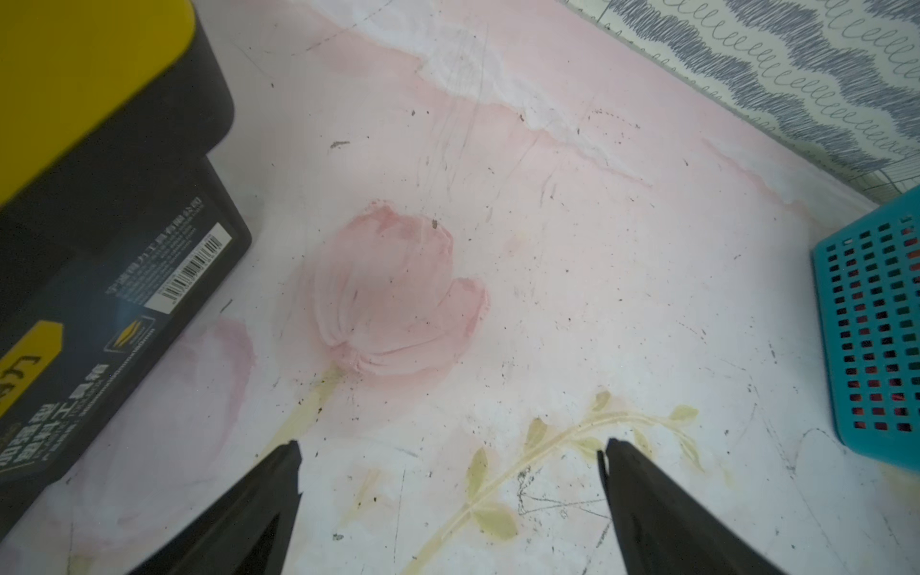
wrist cam says up or down from the gripper axis for the yellow toolbox at pixel (x=75, y=99)? Use a full sentence. In image space, the end effector points at the yellow toolbox at pixel (x=75, y=99) after moving up.
Does the TCP fall short of the yellow toolbox at pixel (x=75, y=99) after 1.1 in along its heading? Nope
Is the yellow toolbox at pixel (x=75, y=99) leftward or rightward of the gripper? Use a full sentence. Relative to the end effector, the yellow toolbox at pixel (x=75, y=99) falls on the left.
